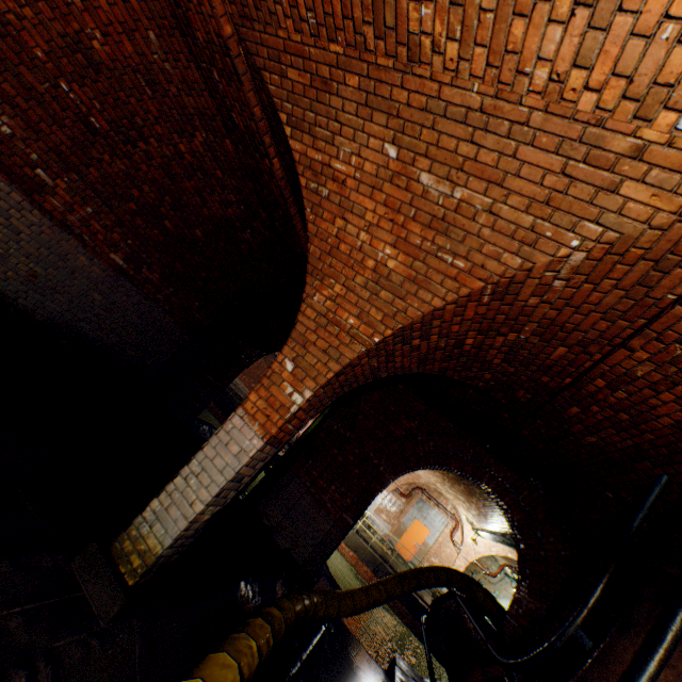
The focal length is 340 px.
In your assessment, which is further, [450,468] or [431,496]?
[431,496]

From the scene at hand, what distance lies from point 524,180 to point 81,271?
6.76 m

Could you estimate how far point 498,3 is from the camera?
175 centimetres

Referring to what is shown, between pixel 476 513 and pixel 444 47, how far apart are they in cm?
1672

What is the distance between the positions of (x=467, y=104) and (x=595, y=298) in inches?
65.4

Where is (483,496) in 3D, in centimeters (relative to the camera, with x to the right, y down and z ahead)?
(492, 536, 1180)

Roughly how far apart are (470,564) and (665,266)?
104 feet

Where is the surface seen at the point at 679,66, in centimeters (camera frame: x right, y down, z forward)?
(148, -120, 149)

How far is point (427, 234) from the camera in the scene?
9.28 feet

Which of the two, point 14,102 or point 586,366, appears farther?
point 14,102

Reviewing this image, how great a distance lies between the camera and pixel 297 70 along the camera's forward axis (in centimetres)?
297

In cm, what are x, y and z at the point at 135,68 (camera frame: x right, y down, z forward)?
(-256, -340, 425)

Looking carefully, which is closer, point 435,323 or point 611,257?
point 611,257

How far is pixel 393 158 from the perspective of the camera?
2771mm

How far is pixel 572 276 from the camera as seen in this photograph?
7.97ft

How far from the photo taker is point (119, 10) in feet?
12.3

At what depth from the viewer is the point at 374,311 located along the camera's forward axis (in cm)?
322

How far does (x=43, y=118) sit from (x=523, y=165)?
19.0 feet

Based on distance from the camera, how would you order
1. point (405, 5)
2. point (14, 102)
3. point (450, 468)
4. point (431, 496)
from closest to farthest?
point (405, 5), point (14, 102), point (450, 468), point (431, 496)

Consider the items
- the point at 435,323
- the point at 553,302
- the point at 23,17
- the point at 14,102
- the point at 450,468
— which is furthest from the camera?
the point at 450,468

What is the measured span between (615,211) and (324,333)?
2385 mm

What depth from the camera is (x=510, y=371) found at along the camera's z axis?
158 inches

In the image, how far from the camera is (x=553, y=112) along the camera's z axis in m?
1.93
